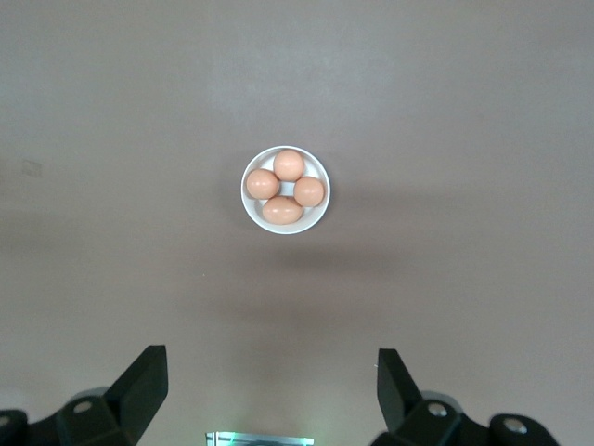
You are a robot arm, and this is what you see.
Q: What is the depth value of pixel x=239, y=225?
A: The camera is 545 mm from pixel x=239, y=225.
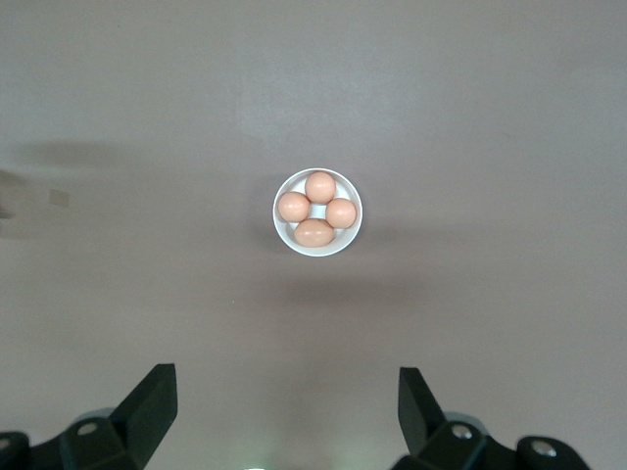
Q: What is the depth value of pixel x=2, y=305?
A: The camera is 604 mm from pixel x=2, y=305.
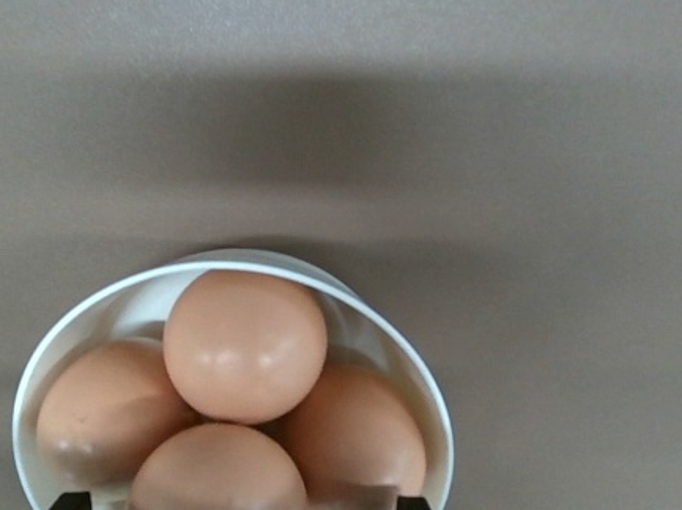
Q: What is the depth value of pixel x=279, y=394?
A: The camera is 147 mm from pixel x=279, y=394.
